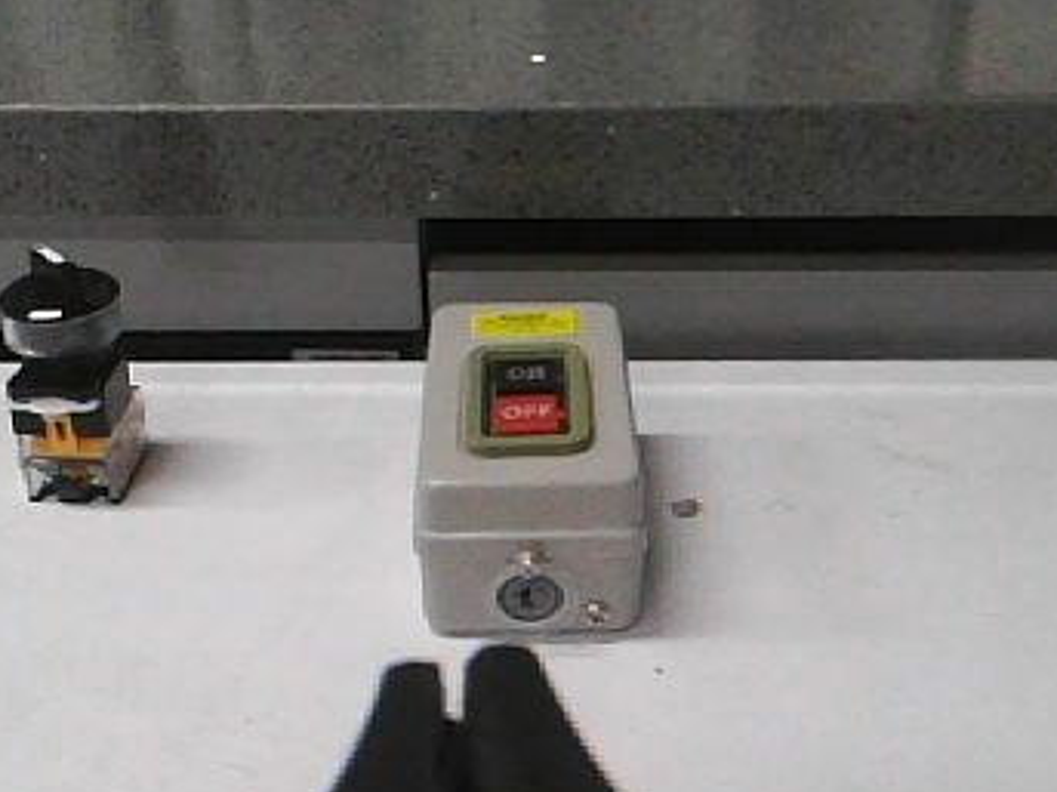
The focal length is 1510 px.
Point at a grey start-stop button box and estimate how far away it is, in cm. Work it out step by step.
Position in the image: (528, 476)
Endpoints: (421, 471), (640, 466)
Size in the image = sqrt((640 - 421)^2 + (471 - 466)^2) = 219 px
Physical size ≈ 5.4 cm
Distance from the camera = focal length * physical size / size in the image = 1510 * 5.4 / 219 = 37.2 cm
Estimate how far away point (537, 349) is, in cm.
42.7
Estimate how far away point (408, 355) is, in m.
0.540
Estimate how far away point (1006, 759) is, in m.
0.352
